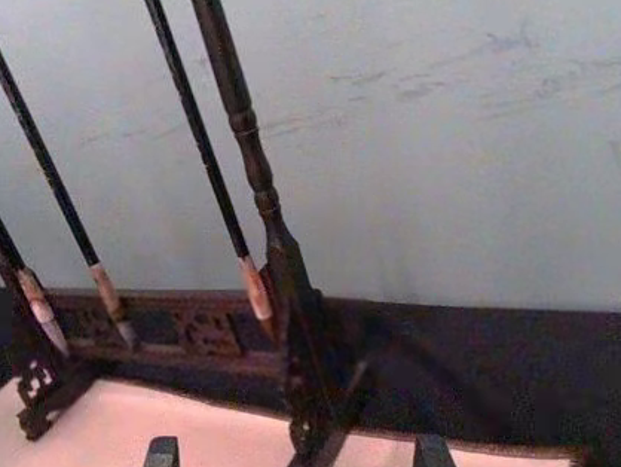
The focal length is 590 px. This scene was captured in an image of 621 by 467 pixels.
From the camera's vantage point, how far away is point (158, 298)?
0.369 metres

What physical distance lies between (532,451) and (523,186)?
17.3 centimetres

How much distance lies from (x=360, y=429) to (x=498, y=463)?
0.087 meters

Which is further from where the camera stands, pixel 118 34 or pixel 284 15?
pixel 118 34

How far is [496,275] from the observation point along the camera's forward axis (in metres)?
0.435

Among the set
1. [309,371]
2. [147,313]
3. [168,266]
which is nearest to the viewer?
[309,371]

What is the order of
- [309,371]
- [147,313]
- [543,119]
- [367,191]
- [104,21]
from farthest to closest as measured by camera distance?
[104,21]
[367,191]
[147,313]
[543,119]
[309,371]

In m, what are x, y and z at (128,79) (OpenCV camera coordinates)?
(-0.159, -0.134, 0.508)

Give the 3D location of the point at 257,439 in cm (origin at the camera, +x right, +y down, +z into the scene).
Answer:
(-3.5, 13.6, 37.8)

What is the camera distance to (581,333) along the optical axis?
15.11 inches

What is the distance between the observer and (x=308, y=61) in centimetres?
42.1

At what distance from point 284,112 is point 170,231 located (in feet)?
0.652

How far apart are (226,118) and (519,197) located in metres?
0.232

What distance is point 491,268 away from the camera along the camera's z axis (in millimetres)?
435

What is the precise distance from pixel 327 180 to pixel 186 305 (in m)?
0.161

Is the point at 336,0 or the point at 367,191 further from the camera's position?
the point at 367,191

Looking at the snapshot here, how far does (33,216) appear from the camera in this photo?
68.7 cm

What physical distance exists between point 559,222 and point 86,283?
539 millimetres

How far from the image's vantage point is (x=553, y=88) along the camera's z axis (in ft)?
1.176

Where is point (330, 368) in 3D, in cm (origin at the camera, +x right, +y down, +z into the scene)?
(1.2, 8.0, 34.6)

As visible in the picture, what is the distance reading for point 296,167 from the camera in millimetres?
471

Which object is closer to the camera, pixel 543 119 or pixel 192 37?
pixel 543 119

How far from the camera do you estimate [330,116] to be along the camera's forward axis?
1.426ft
